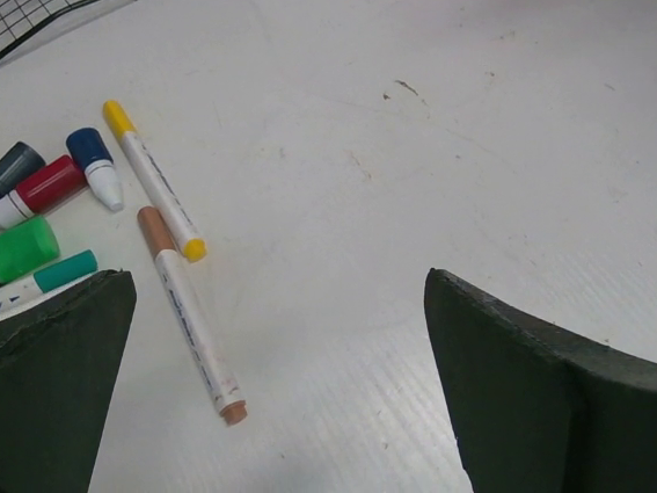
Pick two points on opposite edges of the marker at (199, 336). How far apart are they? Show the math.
Real size ≈ 12.2 cm
Edge pixels: (143, 207), (237, 421)
Size in pixels = sqrt((237 - 143)^2 + (421 - 207)^2) = 234 px
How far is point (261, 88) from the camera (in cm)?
32.5
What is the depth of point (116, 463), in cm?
22.3
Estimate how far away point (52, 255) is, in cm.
26.6
